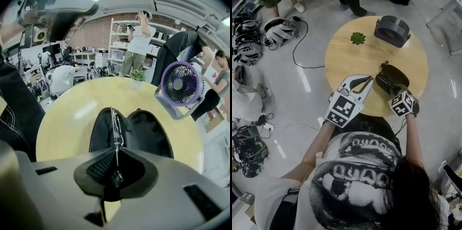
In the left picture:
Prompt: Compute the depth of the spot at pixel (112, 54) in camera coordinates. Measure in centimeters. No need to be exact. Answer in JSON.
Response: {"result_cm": 181}

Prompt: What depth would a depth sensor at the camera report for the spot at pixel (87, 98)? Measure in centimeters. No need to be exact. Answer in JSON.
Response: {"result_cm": 23}

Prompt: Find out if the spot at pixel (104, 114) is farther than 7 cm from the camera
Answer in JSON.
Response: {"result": true}

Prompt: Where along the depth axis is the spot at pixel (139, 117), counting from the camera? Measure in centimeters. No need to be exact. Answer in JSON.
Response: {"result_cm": 16}

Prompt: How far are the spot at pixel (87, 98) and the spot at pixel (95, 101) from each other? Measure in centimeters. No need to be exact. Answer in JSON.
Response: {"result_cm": 4}

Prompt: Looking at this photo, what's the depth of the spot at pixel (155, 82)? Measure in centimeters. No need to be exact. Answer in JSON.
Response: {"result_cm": 68}

